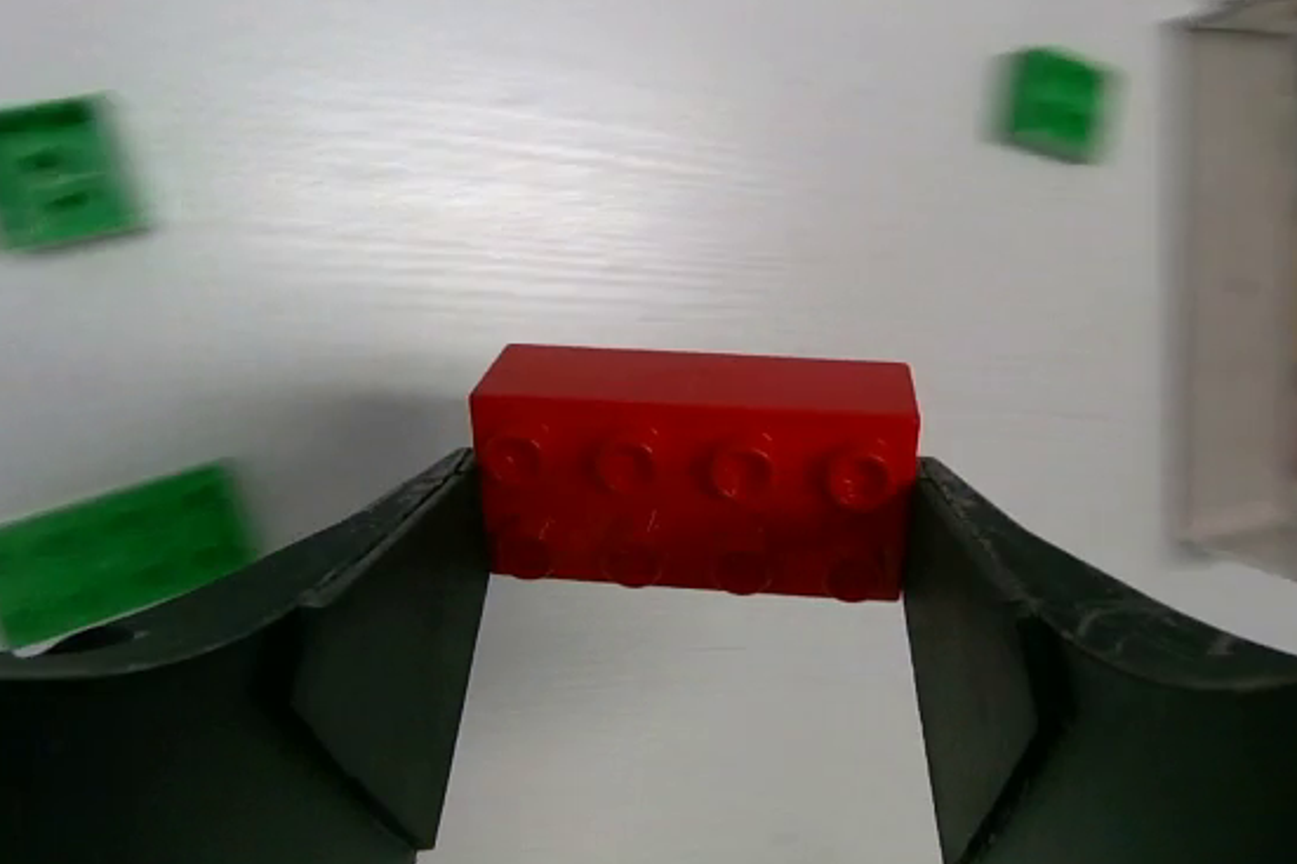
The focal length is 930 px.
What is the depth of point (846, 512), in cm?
13.3
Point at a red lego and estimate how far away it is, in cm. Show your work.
Pixel: (742, 474)
Opposite edges: (478, 461), (913, 483)
Size in pixels = sqrt((913 - 478)**2 + (483 - 461)**2) = 436 px
Actual size ~ 6.2 cm
Distance from the camera = focal length * actual size / size in pixels = 930 * 6.2 / 436 = 13.2 cm
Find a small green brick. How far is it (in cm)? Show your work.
Pixel: (64, 191)
Opposite edges: (51, 104), (70, 242)
Size in pixels = sqrt((70 - 51)**2 + (242 - 104)**2) = 139 px
Actual size ~ 3.5 cm
Distance from the camera = focal length * actual size / size in pixels = 930 * 3.5 / 139 = 23.4 cm
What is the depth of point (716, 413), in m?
0.130
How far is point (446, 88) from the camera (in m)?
0.275
